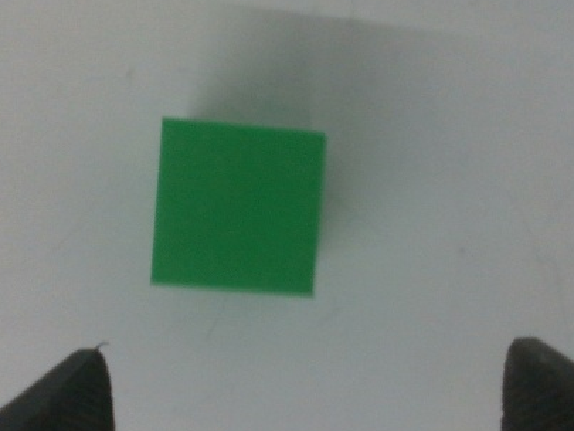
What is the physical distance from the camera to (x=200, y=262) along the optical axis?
0.191 meters

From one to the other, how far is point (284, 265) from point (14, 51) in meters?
0.126

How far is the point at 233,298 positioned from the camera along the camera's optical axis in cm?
24.0

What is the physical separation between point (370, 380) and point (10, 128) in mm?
162

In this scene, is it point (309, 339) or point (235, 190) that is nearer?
point (235, 190)

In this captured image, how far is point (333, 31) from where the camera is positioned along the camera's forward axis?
0.237 m

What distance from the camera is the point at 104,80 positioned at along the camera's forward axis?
0.232 metres

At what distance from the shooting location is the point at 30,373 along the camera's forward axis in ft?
0.776

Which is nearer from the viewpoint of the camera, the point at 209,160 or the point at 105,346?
the point at 209,160

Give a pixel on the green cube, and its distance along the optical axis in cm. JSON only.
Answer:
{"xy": [237, 206], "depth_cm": 19.1}

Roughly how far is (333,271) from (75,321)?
0.097 meters

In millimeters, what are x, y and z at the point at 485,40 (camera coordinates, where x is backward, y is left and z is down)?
(-240, -74, -65)

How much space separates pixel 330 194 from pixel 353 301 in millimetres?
42

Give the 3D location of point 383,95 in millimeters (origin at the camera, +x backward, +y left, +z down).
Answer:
(-239, -36, -44)

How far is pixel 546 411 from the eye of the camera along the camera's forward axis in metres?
0.100

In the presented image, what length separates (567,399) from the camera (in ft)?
0.305

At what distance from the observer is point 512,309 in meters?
0.247
